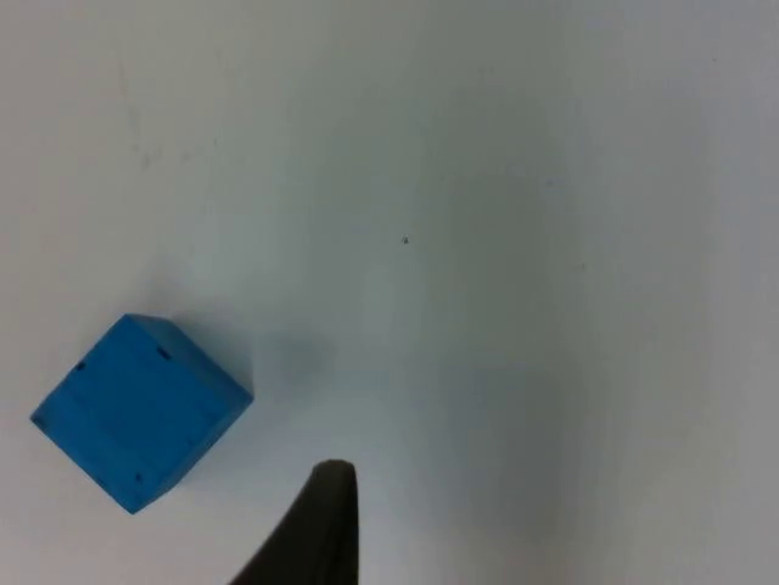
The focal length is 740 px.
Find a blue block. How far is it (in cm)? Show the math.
Location: (144, 405)
Edges: (83, 471), (196, 348)
Size in the image = √((196 − 83)² + (471 − 348)²) = 167 px
Real size ≈ 6.0 cm
Depth = focal length × real size / size in the image = 740 × 6.0 / 167 = 26.6 cm
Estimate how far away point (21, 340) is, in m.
0.306
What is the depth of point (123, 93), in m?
0.313
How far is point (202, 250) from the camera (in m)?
0.308
